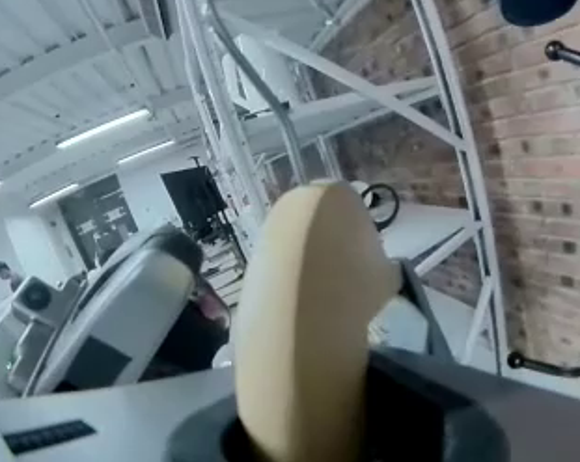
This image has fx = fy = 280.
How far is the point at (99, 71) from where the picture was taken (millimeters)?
~2438 mm

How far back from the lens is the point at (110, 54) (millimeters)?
~1937 mm

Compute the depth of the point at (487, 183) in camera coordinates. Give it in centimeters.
~71 cm

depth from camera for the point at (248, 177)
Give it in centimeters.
~50 cm

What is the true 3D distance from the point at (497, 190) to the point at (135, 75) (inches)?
~145 in

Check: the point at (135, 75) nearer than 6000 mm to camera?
yes

